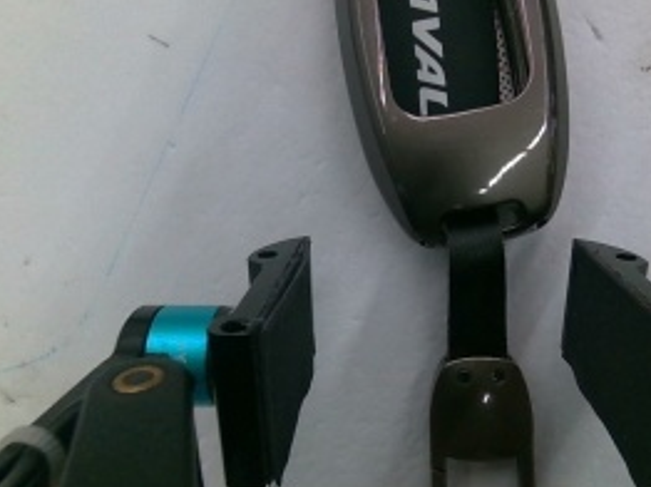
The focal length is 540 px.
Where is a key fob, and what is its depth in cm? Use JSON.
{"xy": [450, 45], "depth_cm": 10.0}
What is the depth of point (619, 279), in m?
0.079
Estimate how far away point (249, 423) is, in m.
0.073
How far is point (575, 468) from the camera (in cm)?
11.5
